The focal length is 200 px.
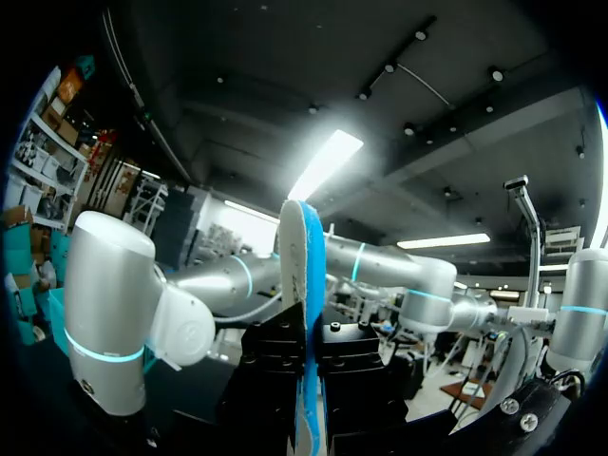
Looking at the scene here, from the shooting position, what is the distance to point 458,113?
130.2 cm

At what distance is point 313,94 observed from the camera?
1.883m

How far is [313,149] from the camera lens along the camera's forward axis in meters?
2.811

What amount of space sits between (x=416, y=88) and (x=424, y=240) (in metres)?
3.225

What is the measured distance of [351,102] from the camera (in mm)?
1846

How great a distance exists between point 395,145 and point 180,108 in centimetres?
344.6

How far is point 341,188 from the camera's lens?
359.0 centimetres

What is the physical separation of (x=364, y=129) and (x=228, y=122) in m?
2.069

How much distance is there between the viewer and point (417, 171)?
2.163 metres

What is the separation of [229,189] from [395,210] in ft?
12.122

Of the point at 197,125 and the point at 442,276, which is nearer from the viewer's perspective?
the point at 442,276

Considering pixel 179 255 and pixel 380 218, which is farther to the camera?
pixel 380 218

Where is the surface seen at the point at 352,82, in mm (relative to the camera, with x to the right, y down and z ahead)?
(439, -1532, 1576)

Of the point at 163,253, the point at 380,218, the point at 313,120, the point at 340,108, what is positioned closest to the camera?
the point at 163,253

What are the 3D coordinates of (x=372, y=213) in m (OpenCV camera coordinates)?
(1.311, -0.414, 4.010)

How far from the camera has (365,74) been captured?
143.5cm

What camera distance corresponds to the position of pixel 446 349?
285.3 cm

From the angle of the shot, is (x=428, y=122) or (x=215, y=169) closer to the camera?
(x=428, y=122)

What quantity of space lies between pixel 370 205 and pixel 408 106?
2.319 meters

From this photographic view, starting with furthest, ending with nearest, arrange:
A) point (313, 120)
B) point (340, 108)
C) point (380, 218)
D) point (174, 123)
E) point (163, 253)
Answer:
point (380, 218) > point (174, 123) > point (313, 120) > point (340, 108) > point (163, 253)

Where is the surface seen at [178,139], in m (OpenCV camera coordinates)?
(-2.676, -1.916, 3.108)

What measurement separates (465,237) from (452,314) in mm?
3601

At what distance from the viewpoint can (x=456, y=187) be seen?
2416mm
